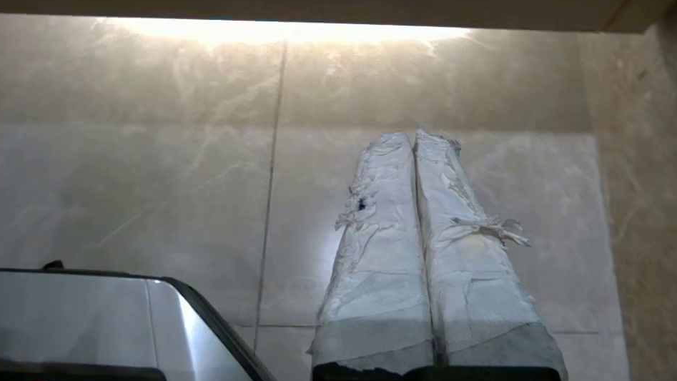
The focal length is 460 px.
the point at (106, 303)/the point at (594, 59) closer to camera: The point at (106, 303).
the point at (563, 107) camera range: 32.3 in.
depth at the point at (91, 254): 30.2 in.
camera range to the point at (365, 46): 34.2 in.
the point at (640, 133) distance from the point at (594, 59): 8.1 in.
distance from the point at (91, 254) to the point at (660, 159): 34.5 in.
the point at (660, 159) z-depth: 24.2 in.
